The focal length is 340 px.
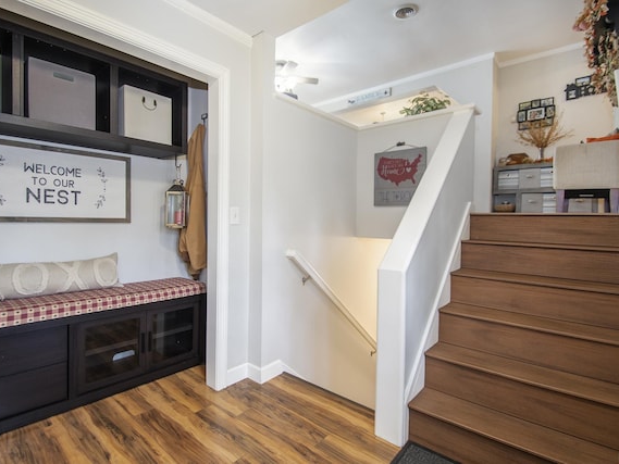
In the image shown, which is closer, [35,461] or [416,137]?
[35,461]

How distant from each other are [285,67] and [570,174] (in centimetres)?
314

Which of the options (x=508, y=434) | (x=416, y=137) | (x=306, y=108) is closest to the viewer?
(x=508, y=434)

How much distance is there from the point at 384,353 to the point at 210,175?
1.57 m

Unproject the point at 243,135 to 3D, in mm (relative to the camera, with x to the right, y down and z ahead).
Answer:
(-474, -686, 2363)

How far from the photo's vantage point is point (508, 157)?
413 centimetres

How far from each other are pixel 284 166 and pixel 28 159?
1694 mm

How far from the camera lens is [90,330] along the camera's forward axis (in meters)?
2.03

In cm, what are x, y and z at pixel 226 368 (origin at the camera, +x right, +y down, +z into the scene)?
(-57, 94, 227)

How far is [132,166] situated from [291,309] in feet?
5.59

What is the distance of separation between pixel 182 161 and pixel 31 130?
1.08 metres

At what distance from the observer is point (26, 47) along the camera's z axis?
201 cm

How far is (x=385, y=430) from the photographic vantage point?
1.71 meters

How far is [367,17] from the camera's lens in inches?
128

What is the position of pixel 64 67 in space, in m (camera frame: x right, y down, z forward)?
(-1.52, -1.02, 2.02)

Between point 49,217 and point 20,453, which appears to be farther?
point 49,217

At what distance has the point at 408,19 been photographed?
3278 mm

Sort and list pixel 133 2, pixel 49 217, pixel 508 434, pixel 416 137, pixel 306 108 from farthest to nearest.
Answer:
pixel 416 137 → pixel 306 108 → pixel 49 217 → pixel 133 2 → pixel 508 434

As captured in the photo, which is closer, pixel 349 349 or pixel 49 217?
pixel 49 217

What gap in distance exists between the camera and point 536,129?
161 inches

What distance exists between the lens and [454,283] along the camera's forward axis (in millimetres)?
2261

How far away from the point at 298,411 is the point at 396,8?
3428 mm

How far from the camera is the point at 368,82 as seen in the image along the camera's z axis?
4786 millimetres
